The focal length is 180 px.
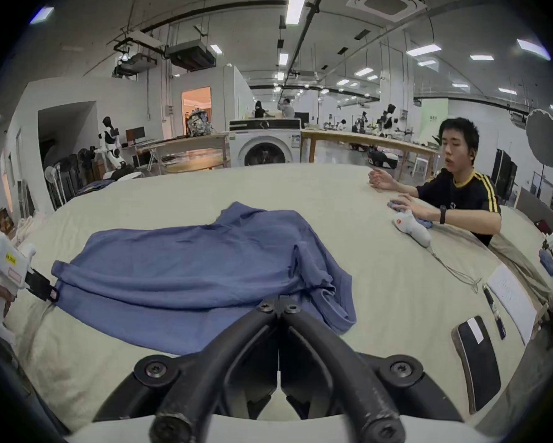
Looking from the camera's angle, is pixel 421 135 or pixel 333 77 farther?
pixel 333 77

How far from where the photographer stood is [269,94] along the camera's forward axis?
659.4 cm

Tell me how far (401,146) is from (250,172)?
5.070ft

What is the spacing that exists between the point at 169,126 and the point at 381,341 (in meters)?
7.050

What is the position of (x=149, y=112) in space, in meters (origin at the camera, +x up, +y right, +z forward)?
(3.626, -4.271, 4.178)

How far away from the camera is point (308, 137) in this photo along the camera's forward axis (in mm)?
1382

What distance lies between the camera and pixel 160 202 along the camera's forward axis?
553 millimetres

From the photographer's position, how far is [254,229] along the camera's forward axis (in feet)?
1.204

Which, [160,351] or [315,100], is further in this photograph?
[315,100]

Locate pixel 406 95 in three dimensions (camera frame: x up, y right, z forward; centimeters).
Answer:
(437.5, 452.8, 402.7)

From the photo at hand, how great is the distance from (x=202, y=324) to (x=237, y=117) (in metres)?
6.759

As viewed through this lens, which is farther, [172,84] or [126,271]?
[172,84]

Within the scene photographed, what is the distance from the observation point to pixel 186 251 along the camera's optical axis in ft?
1.084

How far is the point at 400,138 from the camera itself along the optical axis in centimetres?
314.1

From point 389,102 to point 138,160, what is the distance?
27.375ft

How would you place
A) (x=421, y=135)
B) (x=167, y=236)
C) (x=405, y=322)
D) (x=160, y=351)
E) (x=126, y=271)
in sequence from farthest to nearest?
1. (x=421, y=135)
2. (x=167, y=236)
3. (x=126, y=271)
4. (x=405, y=322)
5. (x=160, y=351)

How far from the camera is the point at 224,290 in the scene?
0.260 metres

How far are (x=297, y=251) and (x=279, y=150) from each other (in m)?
1.296

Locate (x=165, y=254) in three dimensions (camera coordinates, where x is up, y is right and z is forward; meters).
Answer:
(-0.069, -0.233, 0.321)

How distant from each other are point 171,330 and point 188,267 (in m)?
0.127

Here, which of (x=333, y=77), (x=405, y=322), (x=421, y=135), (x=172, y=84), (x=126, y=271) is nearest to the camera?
(x=405, y=322)

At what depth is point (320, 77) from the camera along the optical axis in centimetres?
625.6

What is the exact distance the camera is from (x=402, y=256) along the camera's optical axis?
0.306 m
